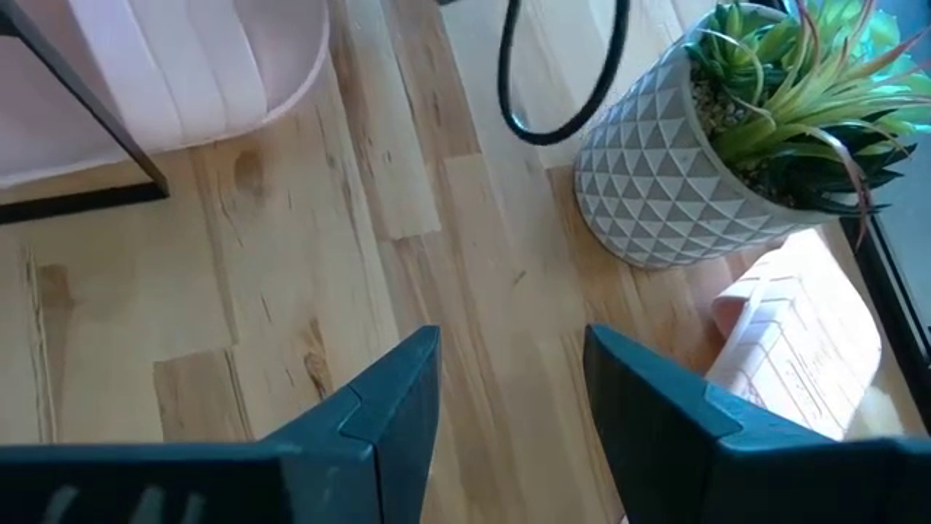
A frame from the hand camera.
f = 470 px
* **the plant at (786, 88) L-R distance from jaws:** right by 5.2 in
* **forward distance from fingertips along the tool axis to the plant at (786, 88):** 5.2 in
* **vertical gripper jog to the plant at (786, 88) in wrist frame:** up by 2.2 in
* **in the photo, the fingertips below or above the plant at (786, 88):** below
